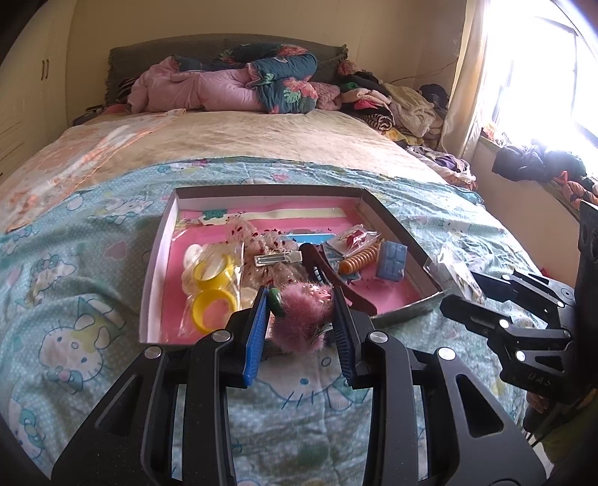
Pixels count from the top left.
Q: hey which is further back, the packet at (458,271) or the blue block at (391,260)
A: the blue block
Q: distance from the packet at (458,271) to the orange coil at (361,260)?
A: 13.6 centimetres
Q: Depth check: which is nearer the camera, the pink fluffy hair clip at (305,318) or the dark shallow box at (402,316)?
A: the pink fluffy hair clip
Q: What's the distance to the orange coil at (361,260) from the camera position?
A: 26.0 centimetres
